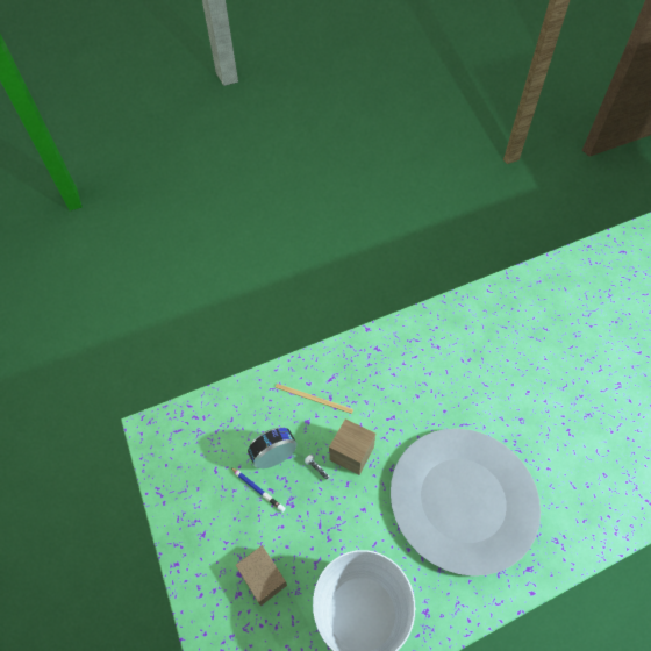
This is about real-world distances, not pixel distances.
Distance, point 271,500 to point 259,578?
5.3 in

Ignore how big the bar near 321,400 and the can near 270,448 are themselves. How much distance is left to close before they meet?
3.8 in

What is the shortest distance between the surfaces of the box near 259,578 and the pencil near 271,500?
2.7 in

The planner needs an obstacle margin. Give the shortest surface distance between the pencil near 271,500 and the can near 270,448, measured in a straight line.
1.0 in

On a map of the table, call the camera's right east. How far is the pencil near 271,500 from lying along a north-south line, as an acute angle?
50 degrees

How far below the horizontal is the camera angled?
55 degrees

